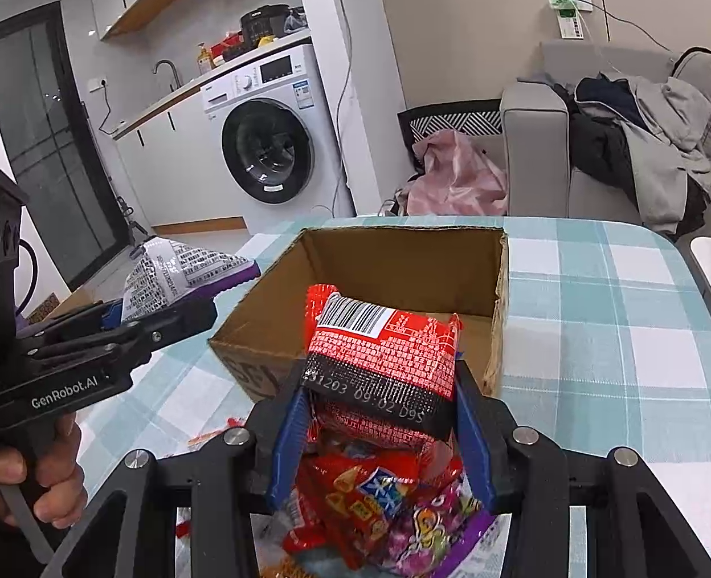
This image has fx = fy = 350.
Q: Which object has the greater depth, the point at 364,94 or the point at 287,257?
A. the point at 364,94
B. the point at 287,257
A: A
Q: How far back from the lens is the point at 425,302?
A. 14.8 inches
B. 6.9 inches
A: A
Q: Answer this for the image: the point at 107,131 closer to the camera than the point at 125,312?
A. Yes
B. No
A: B
Q: What distance is there between the point at 125,312 and the point at 141,463?
A. 12.2 inches
B. 5.7 inches
A: B
